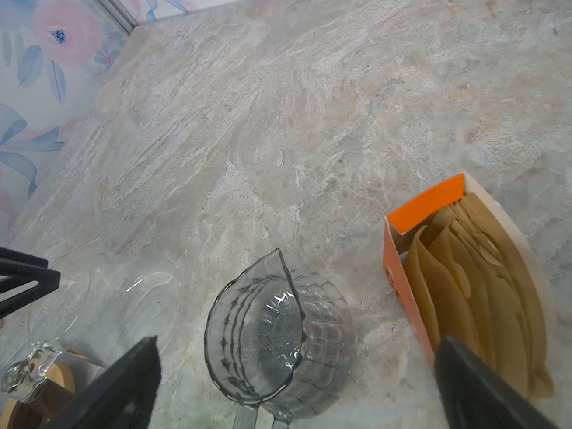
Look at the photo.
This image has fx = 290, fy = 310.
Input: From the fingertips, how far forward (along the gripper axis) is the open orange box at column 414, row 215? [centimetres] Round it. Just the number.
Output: 9
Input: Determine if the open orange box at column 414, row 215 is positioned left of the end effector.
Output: No.
